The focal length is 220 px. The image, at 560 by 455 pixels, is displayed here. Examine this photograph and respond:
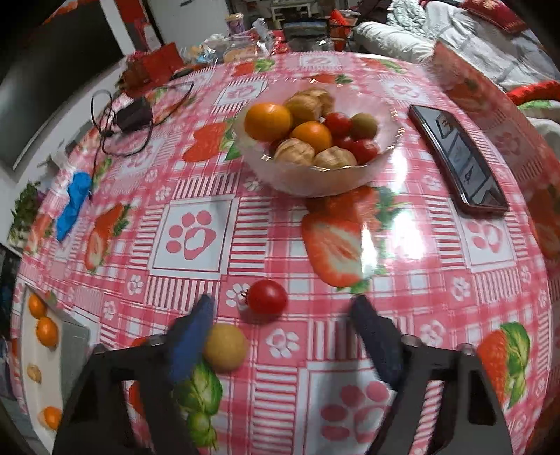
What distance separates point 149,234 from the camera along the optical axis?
6.54 inches

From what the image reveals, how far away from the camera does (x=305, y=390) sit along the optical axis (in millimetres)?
101

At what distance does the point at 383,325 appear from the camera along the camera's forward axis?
0.255 feet

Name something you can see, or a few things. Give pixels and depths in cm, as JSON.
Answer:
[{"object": "tan fruit", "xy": [226, 347], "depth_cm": 10.2}, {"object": "cherry tomato", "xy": [267, 296], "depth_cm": 11.2}, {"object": "phone", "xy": [459, 159], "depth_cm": 14.7}]

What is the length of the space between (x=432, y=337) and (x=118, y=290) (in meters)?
0.242

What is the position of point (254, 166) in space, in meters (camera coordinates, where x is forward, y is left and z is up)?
(0.138, 0.019, 0.049)

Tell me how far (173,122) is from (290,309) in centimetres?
30.1

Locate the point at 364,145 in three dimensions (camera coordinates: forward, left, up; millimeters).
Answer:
(137, -59, 67)

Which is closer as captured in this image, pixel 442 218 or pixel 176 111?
pixel 442 218

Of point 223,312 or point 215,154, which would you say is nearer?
point 223,312

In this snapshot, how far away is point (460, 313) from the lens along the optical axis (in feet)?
0.336

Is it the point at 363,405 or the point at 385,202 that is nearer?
the point at 363,405

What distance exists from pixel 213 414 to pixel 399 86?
0.430 m

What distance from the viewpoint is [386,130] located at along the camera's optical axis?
0.445 feet

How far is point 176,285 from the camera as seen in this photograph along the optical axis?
14.1 cm

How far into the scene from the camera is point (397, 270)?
12.4cm

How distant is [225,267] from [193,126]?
0.671ft

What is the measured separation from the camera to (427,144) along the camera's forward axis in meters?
0.169
